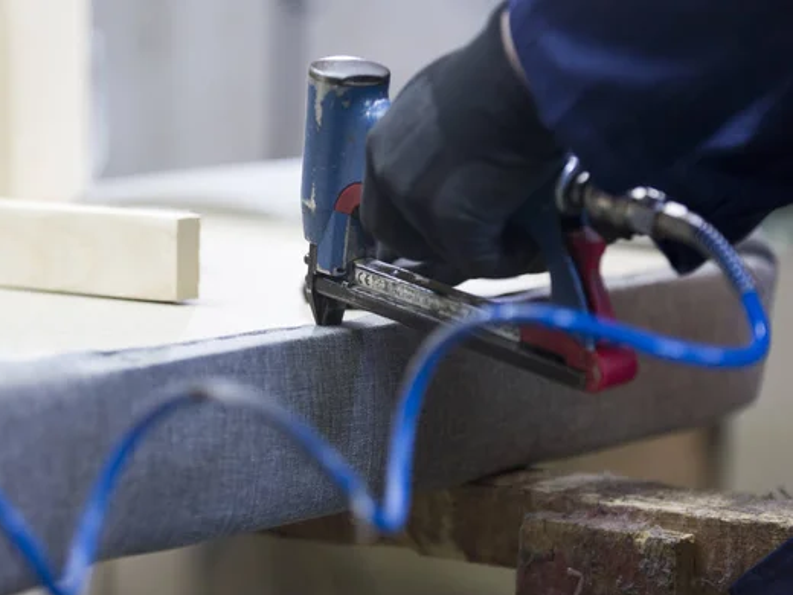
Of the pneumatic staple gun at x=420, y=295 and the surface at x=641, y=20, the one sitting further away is the pneumatic staple gun at x=420, y=295.
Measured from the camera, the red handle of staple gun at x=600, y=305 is 951 mm away.
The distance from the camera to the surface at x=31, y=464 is 857 mm.
